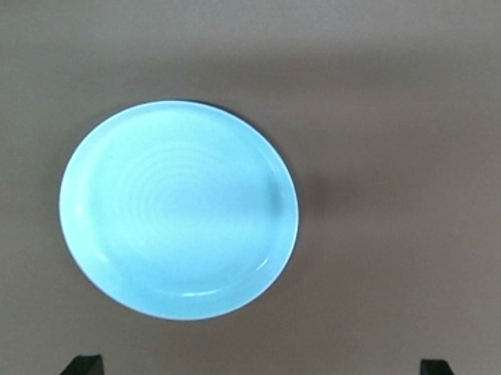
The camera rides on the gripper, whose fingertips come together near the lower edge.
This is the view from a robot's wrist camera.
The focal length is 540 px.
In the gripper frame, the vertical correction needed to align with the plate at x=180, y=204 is 0.007 m up.
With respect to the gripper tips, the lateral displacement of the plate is 0.085 m left.
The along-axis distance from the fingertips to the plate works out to 0.274 m.
